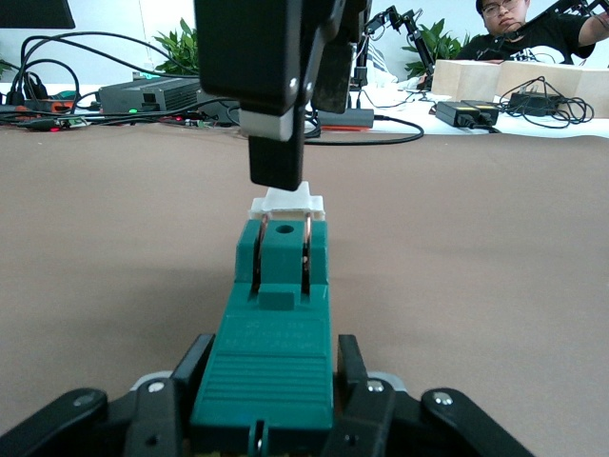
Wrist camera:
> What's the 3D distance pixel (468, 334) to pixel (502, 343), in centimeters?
1.6 centimetres
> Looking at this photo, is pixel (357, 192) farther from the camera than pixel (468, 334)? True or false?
true
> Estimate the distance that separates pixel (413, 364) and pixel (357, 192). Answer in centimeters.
21.2 centimetres
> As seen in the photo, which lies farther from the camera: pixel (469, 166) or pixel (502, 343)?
pixel (469, 166)
